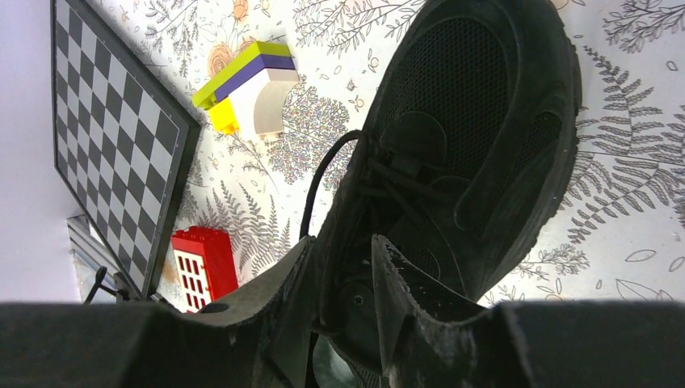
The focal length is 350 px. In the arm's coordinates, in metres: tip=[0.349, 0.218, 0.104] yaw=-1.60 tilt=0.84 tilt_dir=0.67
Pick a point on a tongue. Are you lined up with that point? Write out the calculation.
Tongue: at (414, 141)
Spot straight below the gripper: (367, 228)
Error right in the picture ~ 0.017 m
Error up in the picture ~ 0.041 m
Picture right, in the arm's axes = (cos(yaw), sin(yaw)) = (cos(-1.60), sin(-1.60)) = (-0.029, -1.000)
Picture up, in the arm's axes = (-sin(yaw), cos(yaw)) = (1.000, -0.029)
Move = error right * picture right + error up * picture up = 0.017 * (-0.029, -1.000) + 0.041 * (1.000, -0.029) = (0.041, -0.018) m
New position = tip + move = (0.349, 0.218) + (0.041, -0.018) = (0.390, 0.200) m
Distance to move = sqrt(0.041**2 + (-0.018)**2) = 0.045 m
Lined up (within 0.02 m)? 0.045 >= 0.02, so no
